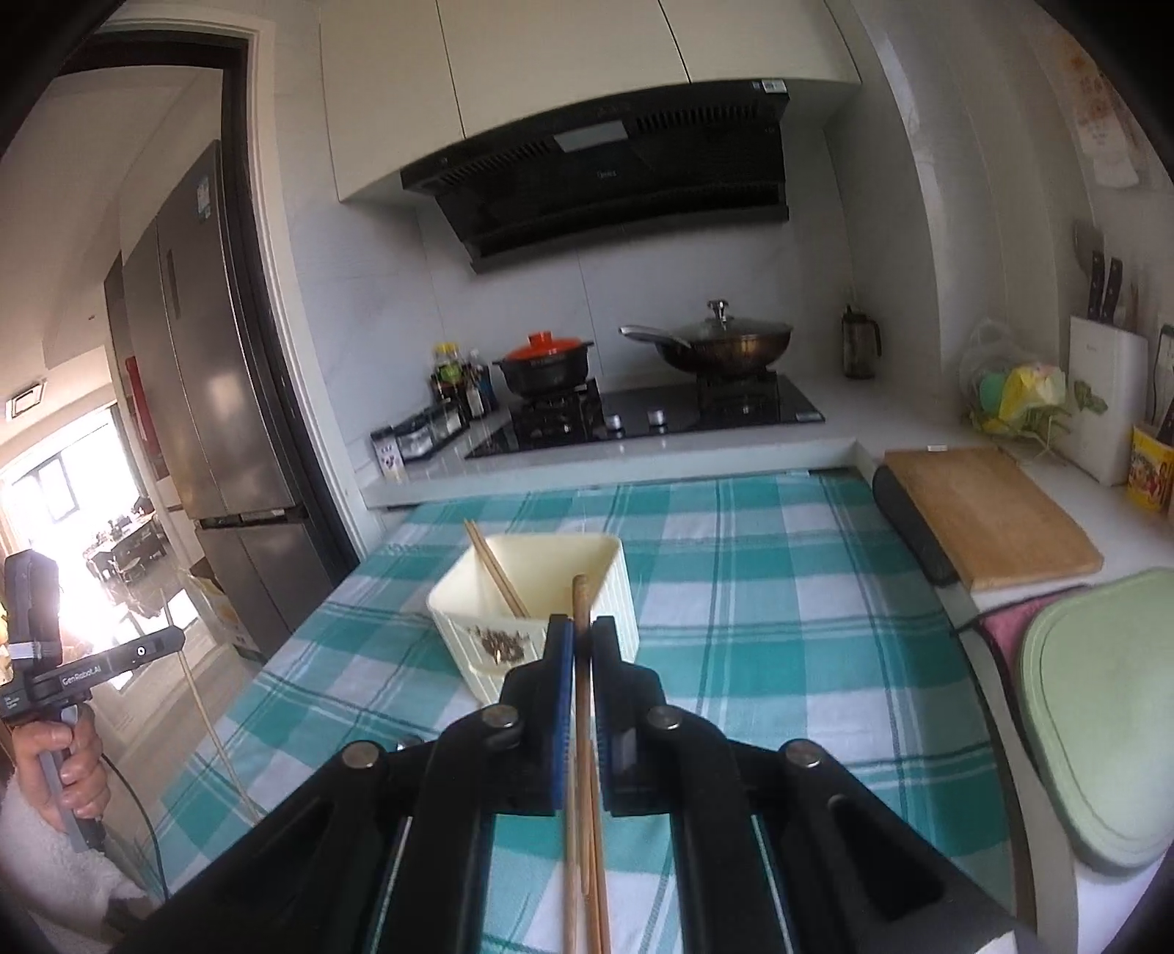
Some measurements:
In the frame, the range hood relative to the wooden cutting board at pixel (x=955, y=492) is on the left.
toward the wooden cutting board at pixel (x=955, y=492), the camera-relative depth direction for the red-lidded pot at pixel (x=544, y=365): closer
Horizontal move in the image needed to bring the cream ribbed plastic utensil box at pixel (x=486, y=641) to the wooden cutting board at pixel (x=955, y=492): right.
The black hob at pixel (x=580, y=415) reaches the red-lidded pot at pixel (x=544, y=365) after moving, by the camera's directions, 8.3 cm to the left, 11.0 cm up and 4.0 cm back.
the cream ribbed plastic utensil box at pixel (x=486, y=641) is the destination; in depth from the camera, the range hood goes closer
